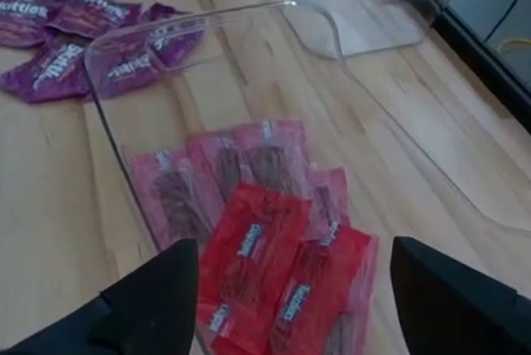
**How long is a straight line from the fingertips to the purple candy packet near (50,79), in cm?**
34.1 cm

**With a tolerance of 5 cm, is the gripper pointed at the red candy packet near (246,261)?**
No

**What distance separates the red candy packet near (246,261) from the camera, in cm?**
28.2 cm

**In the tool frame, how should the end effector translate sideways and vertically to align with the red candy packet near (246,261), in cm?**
0.8 cm to the left, 9.1 cm down

